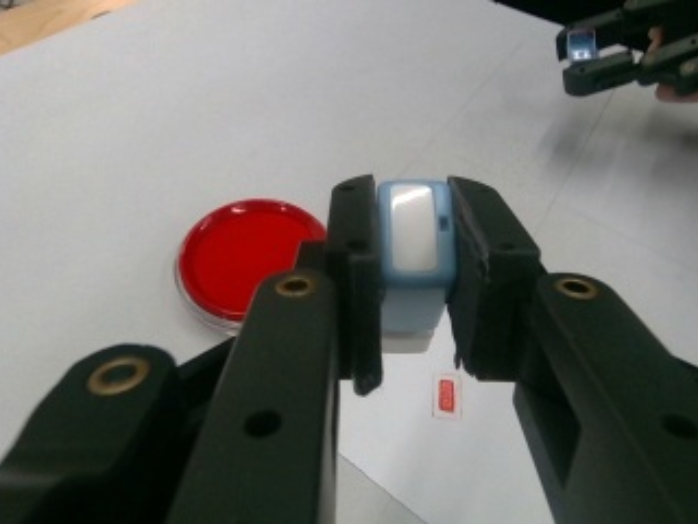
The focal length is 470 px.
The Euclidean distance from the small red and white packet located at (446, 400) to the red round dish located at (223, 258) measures 5.0 in.
